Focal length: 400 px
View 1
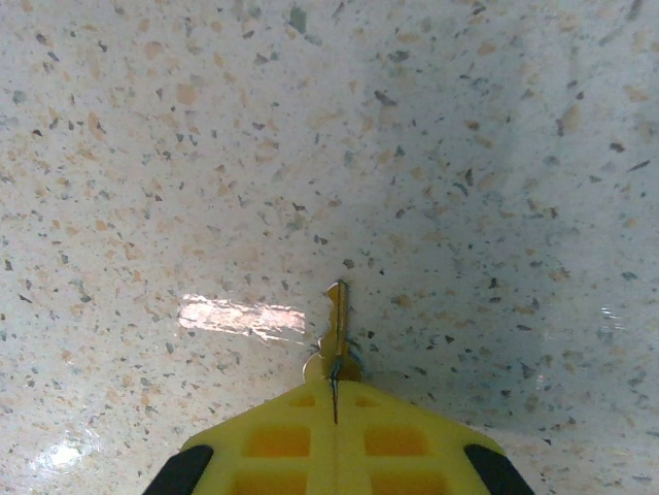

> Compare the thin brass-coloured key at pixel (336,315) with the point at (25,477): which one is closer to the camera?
thin brass-coloured key at pixel (336,315)
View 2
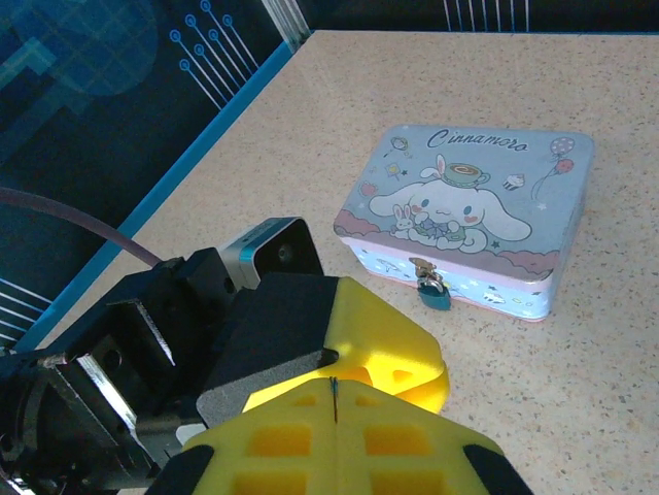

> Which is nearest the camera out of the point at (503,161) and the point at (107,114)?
point at (503,161)
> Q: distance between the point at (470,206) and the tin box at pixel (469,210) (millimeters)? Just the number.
4
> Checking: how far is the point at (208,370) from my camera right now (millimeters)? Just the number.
127
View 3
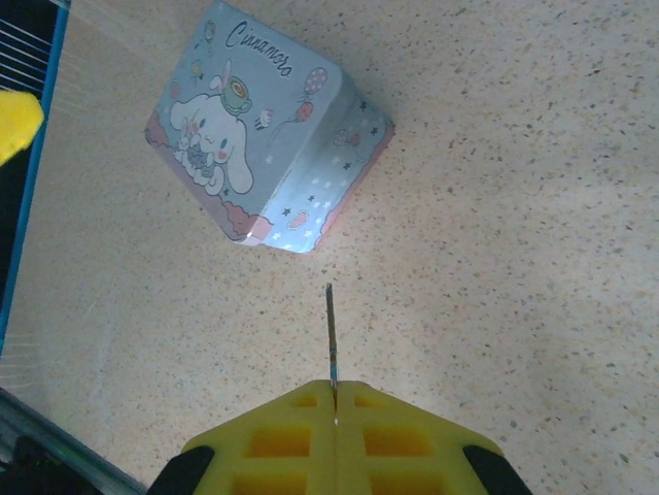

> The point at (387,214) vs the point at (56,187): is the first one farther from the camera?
No
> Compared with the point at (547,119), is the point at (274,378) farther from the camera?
Yes
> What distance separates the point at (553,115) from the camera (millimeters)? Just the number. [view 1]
68
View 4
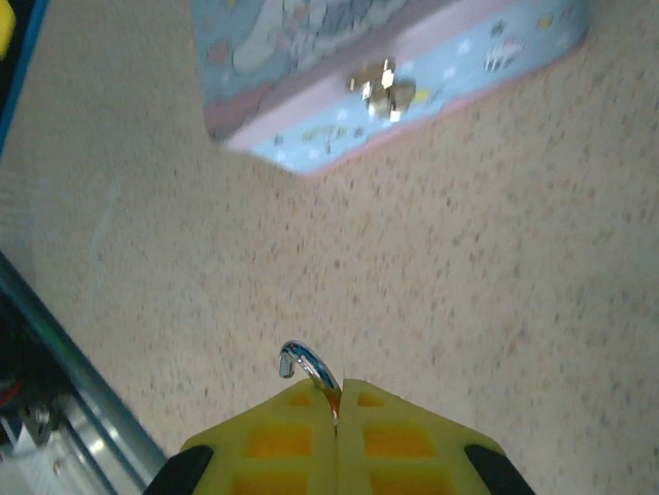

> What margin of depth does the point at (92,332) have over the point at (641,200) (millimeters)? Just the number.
206
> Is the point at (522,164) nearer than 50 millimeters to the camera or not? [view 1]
No
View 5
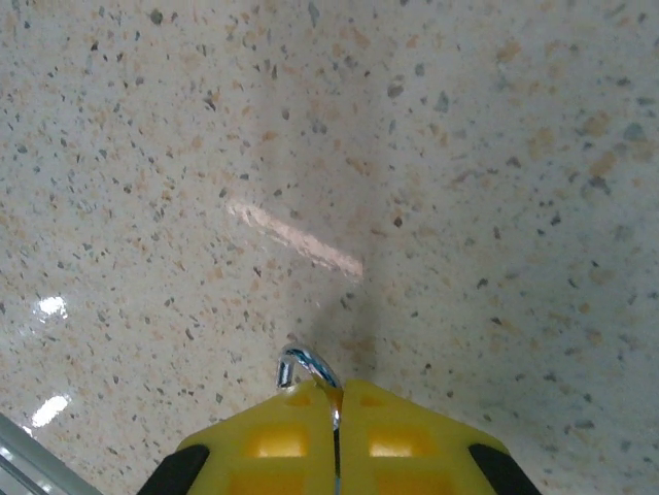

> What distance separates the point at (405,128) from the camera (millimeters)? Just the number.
82
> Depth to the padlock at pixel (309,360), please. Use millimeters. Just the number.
101
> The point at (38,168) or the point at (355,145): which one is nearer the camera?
point at (355,145)
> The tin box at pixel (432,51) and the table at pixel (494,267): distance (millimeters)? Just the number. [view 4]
101
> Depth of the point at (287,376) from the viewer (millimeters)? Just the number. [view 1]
100
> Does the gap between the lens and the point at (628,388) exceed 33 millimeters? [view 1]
Yes
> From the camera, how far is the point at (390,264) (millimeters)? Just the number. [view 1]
84
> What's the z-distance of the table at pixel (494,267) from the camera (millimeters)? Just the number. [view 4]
193
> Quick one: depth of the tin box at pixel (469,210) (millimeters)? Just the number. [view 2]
301
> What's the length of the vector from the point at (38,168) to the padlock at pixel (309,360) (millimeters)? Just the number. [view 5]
108
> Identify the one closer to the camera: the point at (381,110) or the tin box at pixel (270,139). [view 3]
tin box at pixel (270,139)
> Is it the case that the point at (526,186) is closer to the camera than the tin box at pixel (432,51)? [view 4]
No
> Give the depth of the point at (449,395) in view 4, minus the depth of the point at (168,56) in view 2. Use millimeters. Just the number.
-443
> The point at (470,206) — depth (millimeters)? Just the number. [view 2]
302
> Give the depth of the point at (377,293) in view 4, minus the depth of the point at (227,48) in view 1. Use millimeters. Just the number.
147
